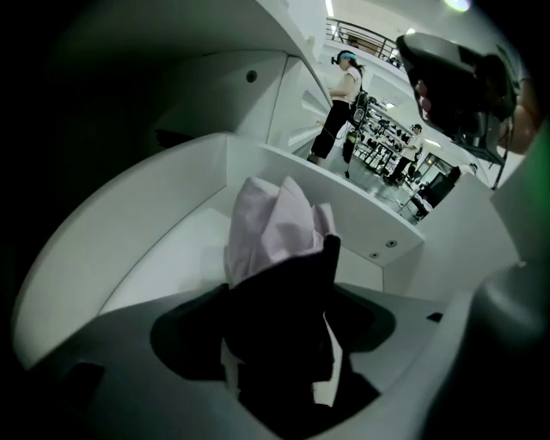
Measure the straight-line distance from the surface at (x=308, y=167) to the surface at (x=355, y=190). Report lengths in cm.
7.1 cm
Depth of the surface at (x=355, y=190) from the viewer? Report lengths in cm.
15.5 cm
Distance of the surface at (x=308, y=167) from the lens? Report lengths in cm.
16.2 cm
